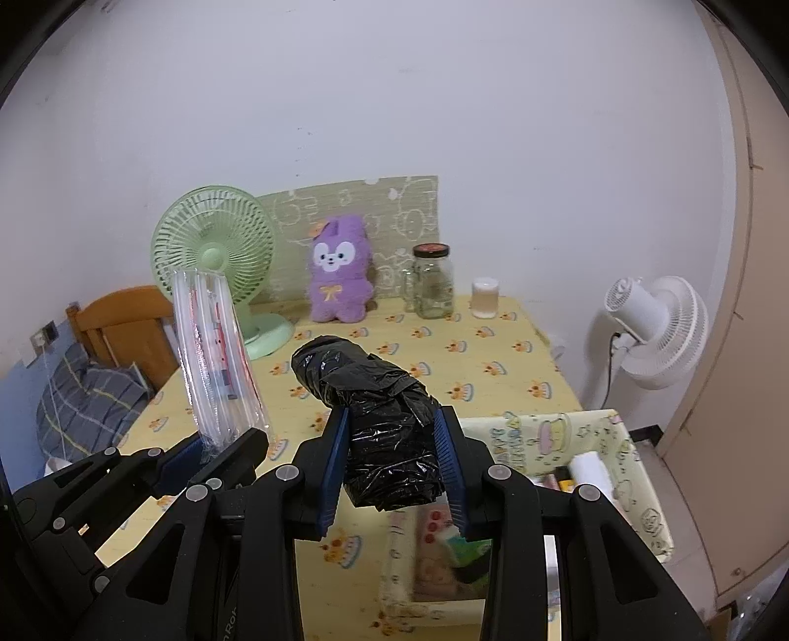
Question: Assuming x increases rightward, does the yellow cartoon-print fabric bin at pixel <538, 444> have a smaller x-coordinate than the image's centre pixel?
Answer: No.

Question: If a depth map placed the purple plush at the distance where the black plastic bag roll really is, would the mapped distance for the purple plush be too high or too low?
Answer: Too low.

